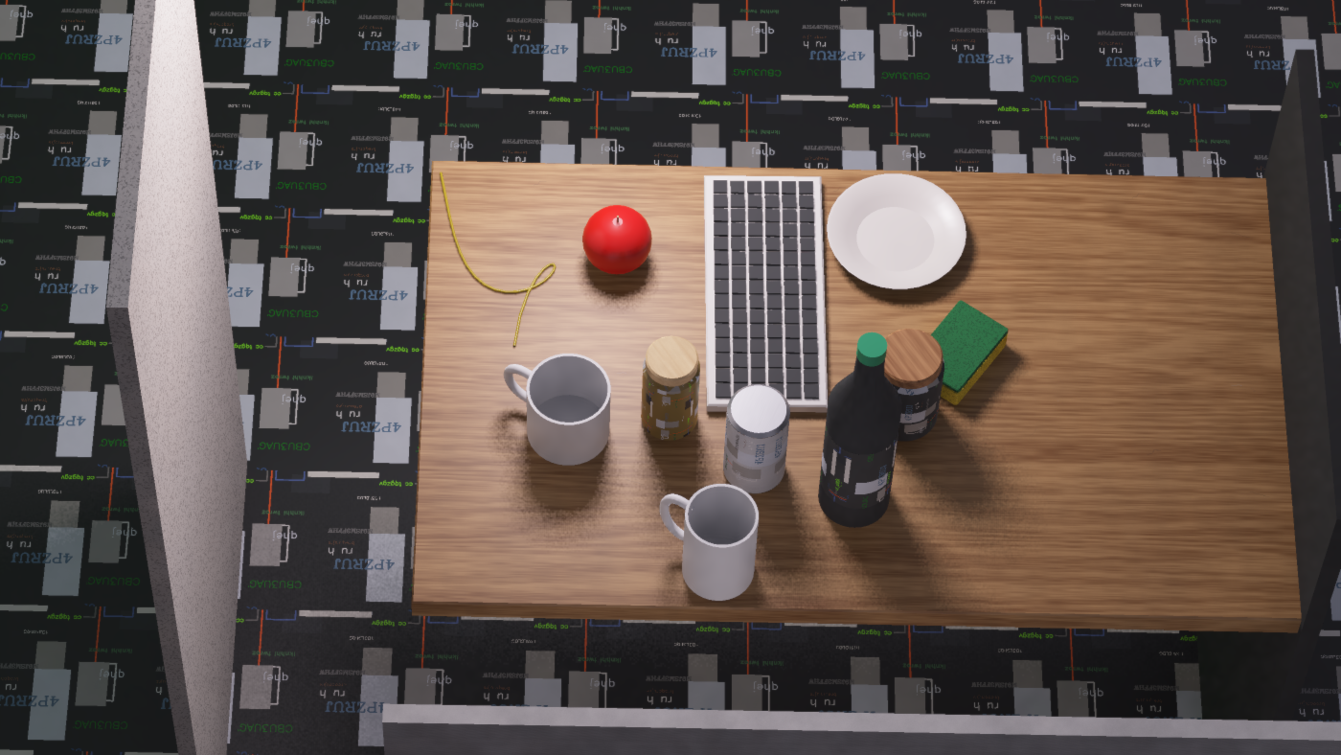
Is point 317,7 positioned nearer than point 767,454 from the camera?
No

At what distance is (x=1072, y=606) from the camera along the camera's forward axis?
4.430 metres

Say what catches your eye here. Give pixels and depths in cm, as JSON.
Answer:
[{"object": "keyboard", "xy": [764, 288], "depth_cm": 461.5}, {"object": "can", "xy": [756, 438], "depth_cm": 439.2}]

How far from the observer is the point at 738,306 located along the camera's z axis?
4.598 meters

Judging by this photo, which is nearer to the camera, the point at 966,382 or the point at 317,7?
the point at 966,382

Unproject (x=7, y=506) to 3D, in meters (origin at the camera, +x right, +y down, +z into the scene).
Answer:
(-0.824, 0.160, 5.250)

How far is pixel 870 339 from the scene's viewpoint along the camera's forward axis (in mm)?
4242

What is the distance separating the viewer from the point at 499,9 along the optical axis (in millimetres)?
5677

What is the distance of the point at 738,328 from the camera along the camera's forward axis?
4583 millimetres

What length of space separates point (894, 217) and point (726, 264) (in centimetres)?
20.1

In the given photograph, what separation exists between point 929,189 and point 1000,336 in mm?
214

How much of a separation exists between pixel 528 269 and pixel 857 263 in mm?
362

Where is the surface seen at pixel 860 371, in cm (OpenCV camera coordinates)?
(19.2, -0.6, 426.1)

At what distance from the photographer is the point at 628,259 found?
15.062 ft

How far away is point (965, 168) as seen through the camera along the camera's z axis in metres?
5.558

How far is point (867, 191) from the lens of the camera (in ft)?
15.372

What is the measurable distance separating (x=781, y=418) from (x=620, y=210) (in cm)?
34.5

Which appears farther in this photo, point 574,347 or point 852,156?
point 852,156
